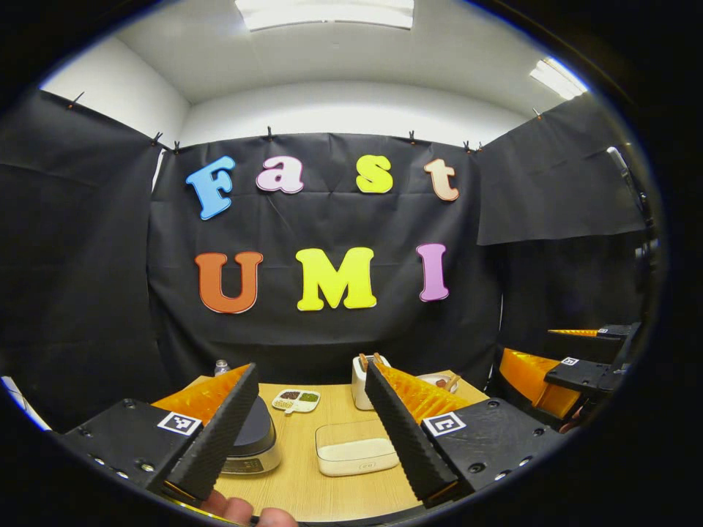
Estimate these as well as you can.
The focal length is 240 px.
Say how far the spot at (418, 362) is from the spot at (250, 241). Answer in millimeters. Tell me briefly.
About 970 mm.
What's the depth to the spot at (447, 213), in millimeters? Answer in a sentence.
The spot at (447, 213) sits about 1055 mm away.
Is the spot at (418, 362) less than 2000 mm out from the lens? Write 1 for yes and 0 for no.
1
is the spot at (326, 367) behind the spot at (491, 129) depth-wise
Write 1 for yes and 0 for no.
0
What's the depth of the spot at (362, 367) in this frame, in millimeters? Tell me briefly.
Around 690 mm.
What distance separates the spot at (250, 241) from the camera, in millimeters? Tell me briefly.
933 mm or so.
How far does the spot at (226, 147) lie from the point of view of this shot, in millimeters? Tell me briefly.
Estimated at 926 mm.
In three-dimensional space, how far apart are the spot at (362, 367) and the spot at (447, 213), in millimeters? Answer in a sentence.
It comes to 861 mm.
